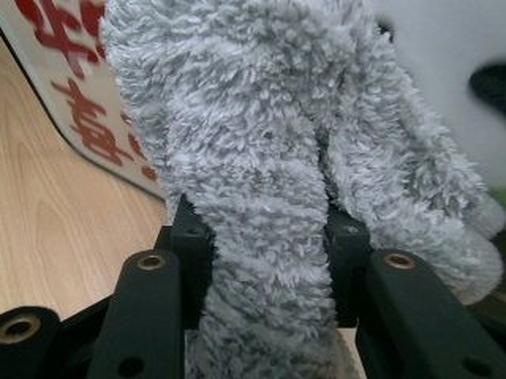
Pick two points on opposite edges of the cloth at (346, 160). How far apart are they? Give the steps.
Actual size ≈ 7.0 cm
Edges: (167, 205), (450, 135)
Size in pixels = √((450 - 167)² + (205 - 135)²) = 292 px
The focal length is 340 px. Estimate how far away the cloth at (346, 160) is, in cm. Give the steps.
Distance = focal length × actual size / size in pixels = 340 × 7.0 / 292 = 8.2 cm
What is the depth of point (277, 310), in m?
0.073
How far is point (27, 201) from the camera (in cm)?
24.1
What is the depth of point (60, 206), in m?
0.232
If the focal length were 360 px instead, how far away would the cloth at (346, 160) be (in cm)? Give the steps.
Distance = focal length × actual size / size in pixels = 360 × 7.0 / 292 = 8.6 cm
